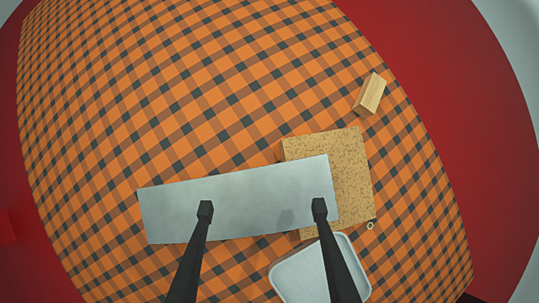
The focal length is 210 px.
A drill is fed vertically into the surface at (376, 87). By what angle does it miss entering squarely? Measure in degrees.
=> About 0°
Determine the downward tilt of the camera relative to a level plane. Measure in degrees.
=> About 82°
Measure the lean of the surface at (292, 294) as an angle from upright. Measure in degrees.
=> About 90°
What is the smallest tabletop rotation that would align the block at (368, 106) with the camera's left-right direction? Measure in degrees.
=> About 60°
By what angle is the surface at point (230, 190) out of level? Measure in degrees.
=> About 9°
